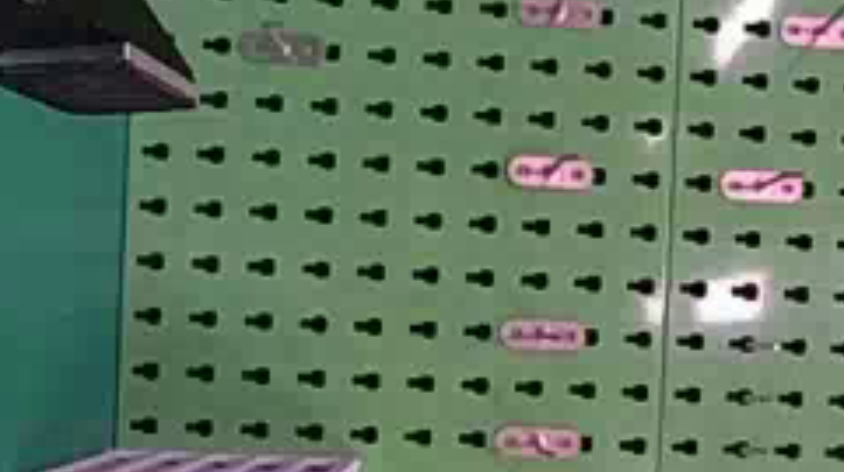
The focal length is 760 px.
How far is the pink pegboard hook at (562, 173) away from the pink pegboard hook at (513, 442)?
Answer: They're about 251mm apart.
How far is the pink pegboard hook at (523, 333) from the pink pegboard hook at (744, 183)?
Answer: Close to 248mm.
